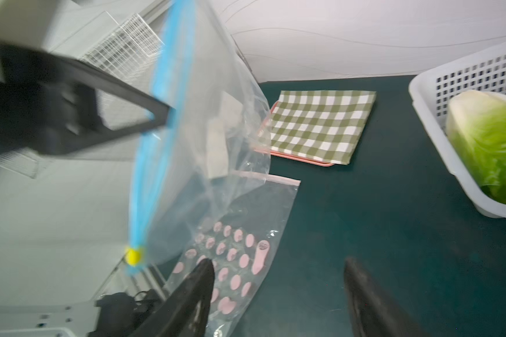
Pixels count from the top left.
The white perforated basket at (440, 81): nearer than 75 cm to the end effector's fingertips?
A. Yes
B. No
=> A
